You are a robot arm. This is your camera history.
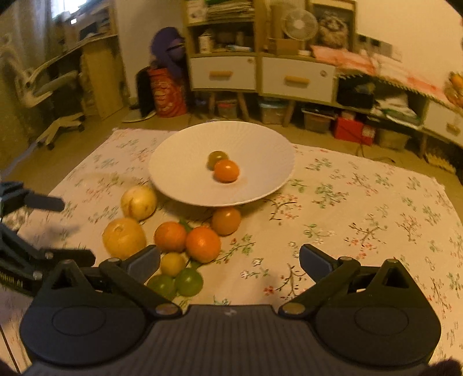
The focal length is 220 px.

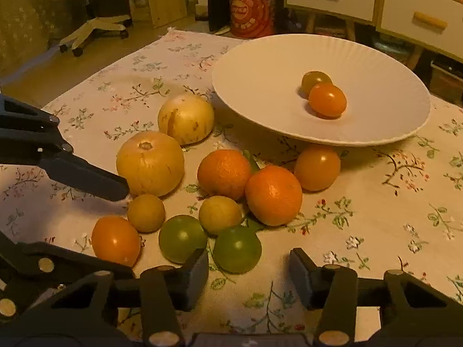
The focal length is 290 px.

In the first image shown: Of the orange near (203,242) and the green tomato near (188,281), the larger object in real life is the orange.
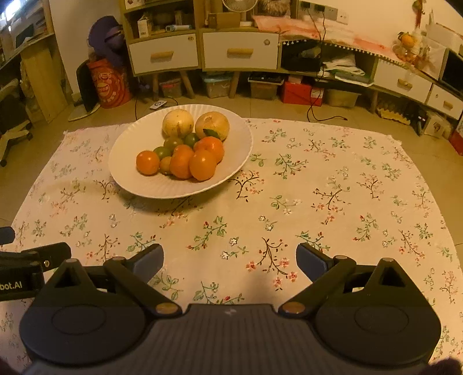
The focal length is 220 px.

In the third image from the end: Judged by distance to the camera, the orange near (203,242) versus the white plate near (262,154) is closer.
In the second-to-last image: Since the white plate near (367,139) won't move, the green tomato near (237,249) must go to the right in the image to meet it.
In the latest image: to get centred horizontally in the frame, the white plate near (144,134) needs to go right.
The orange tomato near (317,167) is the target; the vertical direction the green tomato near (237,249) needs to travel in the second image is up.
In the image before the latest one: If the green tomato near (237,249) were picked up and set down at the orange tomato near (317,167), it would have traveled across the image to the right.
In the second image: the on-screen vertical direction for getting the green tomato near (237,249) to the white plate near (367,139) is up
